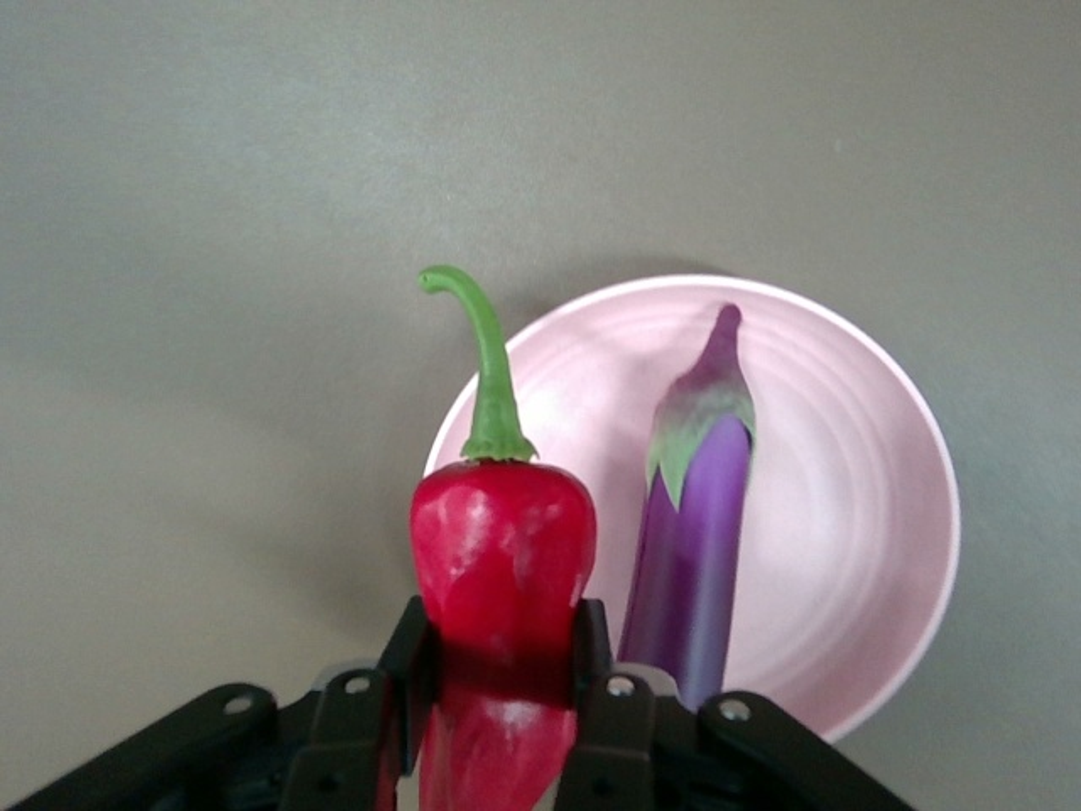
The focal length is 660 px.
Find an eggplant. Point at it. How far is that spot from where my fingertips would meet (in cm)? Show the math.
Where the fingertips would meet: at (504, 660), depth ≈ 16.4 cm
Eggplant: at (703, 522), depth ≈ 21.7 cm
Ahead = object depth - fingertip depth = 21.7 - 16.4 = 5.3 cm
Right of the fingertips ≈ 6.3 cm
Down from the fingertips ≈ -2.6 cm
Distance = sqrt(ahead^2 + right^2 + down^2) = sqrt(5.3^2 + 6.3^2 + (-2.6)^2) = 8.6 cm
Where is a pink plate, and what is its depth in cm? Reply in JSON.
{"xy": [845, 506], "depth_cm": 25.2}
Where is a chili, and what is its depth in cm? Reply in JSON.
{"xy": [502, 565], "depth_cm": 14.0}
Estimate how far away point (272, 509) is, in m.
0.278
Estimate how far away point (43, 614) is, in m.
0.295
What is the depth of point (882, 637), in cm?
25.0
